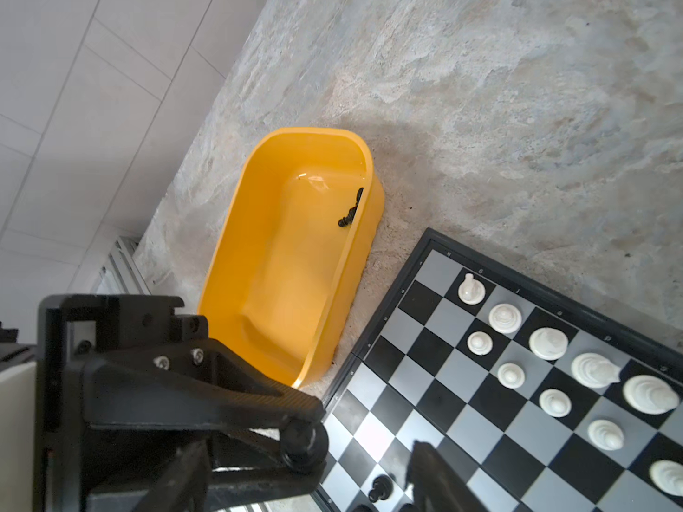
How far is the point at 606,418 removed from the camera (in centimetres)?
20.6

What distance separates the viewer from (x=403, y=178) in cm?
33.3

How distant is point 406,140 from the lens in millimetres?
341

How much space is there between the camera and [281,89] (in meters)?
0.46

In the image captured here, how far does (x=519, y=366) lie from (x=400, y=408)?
9.3 centimetres

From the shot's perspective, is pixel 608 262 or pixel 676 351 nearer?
pixel 676 351

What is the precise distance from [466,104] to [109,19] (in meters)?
0.50

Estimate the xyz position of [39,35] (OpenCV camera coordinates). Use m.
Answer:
(-0.404, -0.277, 0.399)

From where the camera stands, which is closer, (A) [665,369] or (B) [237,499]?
(B) [237,499]

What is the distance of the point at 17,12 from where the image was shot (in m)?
0.38

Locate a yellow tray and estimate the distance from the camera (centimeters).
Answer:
[311,134], 32.0 centimeters

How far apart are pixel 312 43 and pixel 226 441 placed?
0.47 meters

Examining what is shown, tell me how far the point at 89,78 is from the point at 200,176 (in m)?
0.20

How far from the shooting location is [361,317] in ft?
1.04

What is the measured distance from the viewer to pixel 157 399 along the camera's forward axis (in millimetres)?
95

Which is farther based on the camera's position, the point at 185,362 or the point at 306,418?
the point at 185,362

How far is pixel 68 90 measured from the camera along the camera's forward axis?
44.1 cm

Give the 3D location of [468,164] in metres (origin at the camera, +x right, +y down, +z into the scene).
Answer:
(0.112, -0.075, 0.306)
